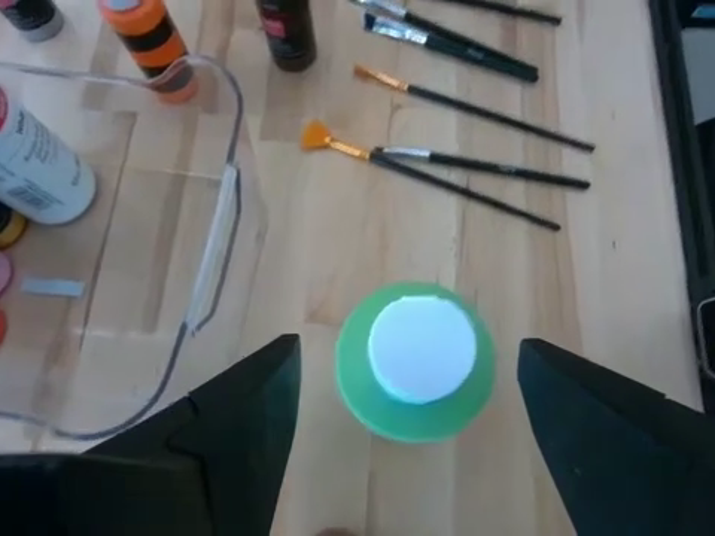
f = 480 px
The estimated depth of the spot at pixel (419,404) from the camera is 13.0 cm.
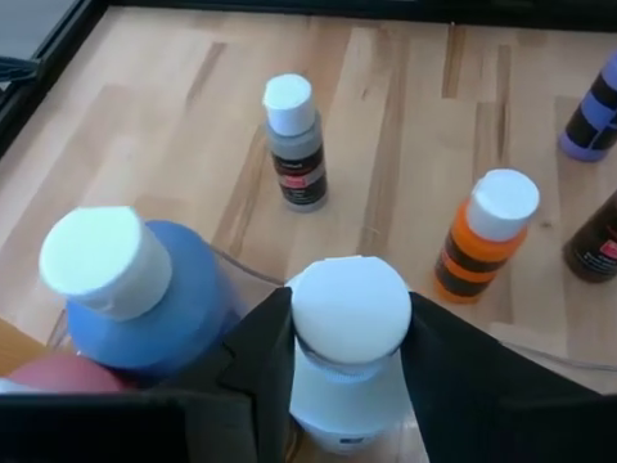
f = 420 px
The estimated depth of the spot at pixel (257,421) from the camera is 6.6 cm.
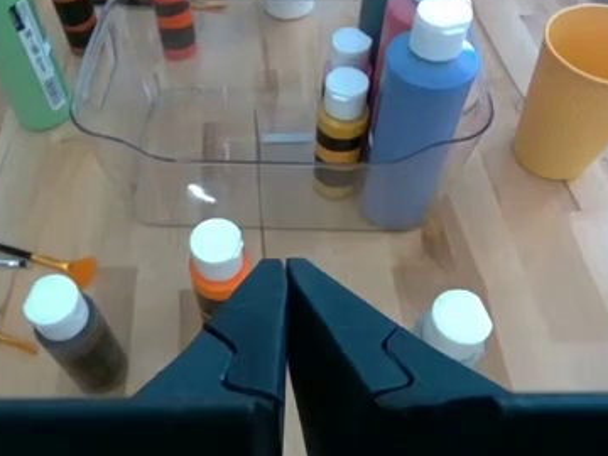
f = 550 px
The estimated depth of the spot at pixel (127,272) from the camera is 37.5 cm.
